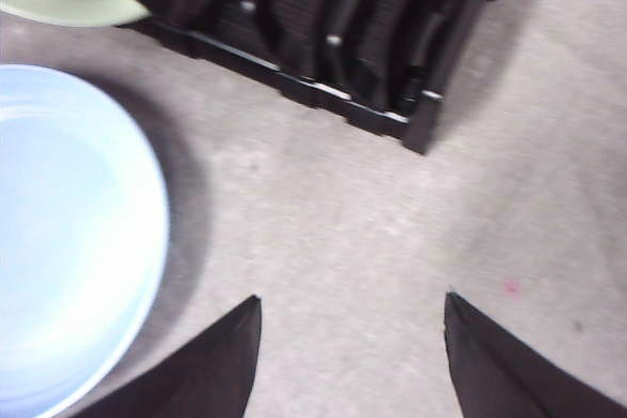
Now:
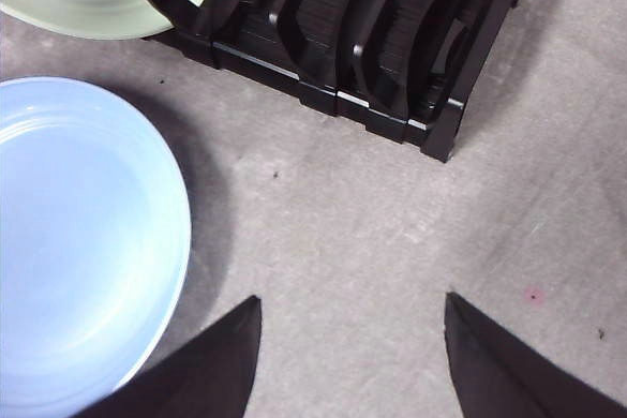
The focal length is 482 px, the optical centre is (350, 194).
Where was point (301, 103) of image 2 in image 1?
[280, 94]
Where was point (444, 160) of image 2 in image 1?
[423, 153]
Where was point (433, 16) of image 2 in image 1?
[413, 9]
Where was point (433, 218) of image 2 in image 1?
[412, 211]
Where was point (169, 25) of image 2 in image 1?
[144, 13]
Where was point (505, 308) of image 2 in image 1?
[482, 300]
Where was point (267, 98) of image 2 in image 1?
[245, 89]
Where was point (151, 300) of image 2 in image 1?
[126, 294]
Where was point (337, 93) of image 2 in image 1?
[315, 85]
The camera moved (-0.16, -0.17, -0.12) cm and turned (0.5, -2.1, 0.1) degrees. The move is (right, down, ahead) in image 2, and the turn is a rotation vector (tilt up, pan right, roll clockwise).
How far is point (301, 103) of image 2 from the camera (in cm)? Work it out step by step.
In image 1: (280, 94)
Lens distortion: small
Corrected for the turn = (280, 94) rotated by (-0.5, 2.1, -0.1) degrees = (298, 99)
Disparity in y = 99 − 103 = -4 px, too small to triangulate
Estimated depth ≈ 29.3 cm
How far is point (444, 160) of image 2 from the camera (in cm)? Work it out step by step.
In image 1: (423, 153)
Lens distortion: small
Corrected for the turn = (423, 153) rotated by (-0.5, 2.1, -0.1) degrees = (441, 157)
Disparity in x = 441 − 444 = -3 px, too small to triangulate
Estimated depth ≈ 27.4 cm
